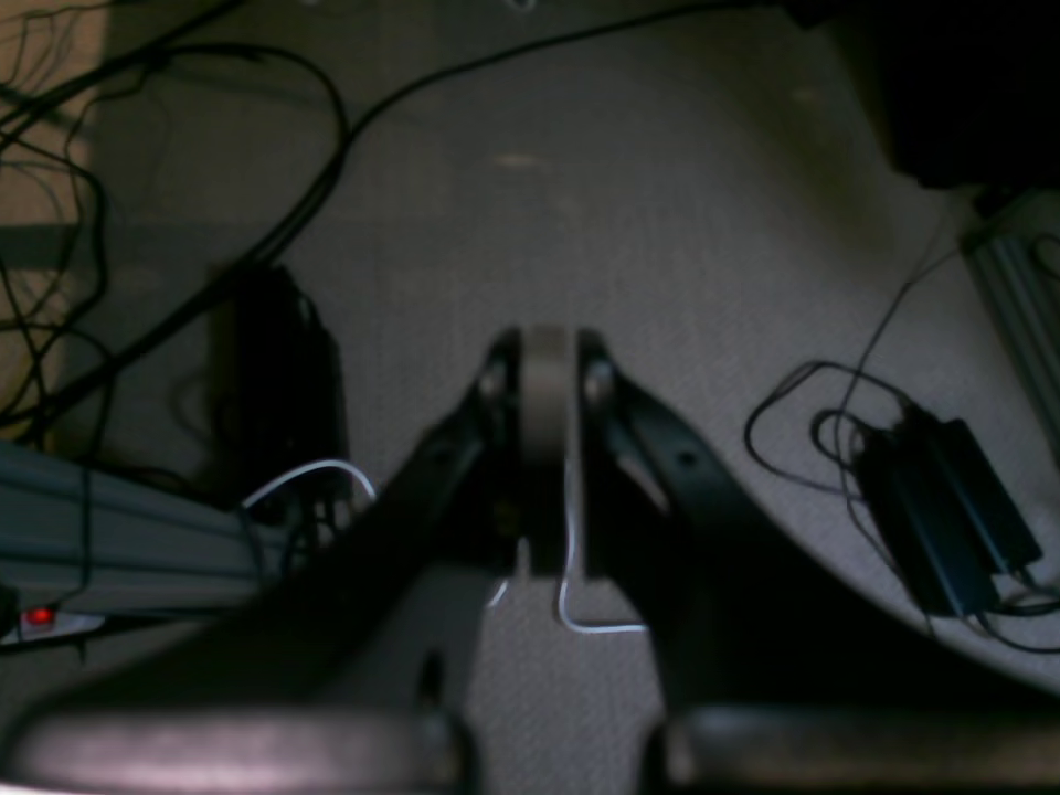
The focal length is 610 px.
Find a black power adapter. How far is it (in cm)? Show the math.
Location: (954, 531)
Endpoints: (887, 545), (998, 480)
Apparent span = √((998 − 887)² + (545 − 480)²) = 129 px
Actual span ≈ 17.4 cm
Depth = focal length × actual span / apparent span = 610 × 17.4 / 129 = 82.3 cm
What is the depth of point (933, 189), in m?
0.972
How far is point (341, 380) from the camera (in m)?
0.748
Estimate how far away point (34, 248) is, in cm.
74.8
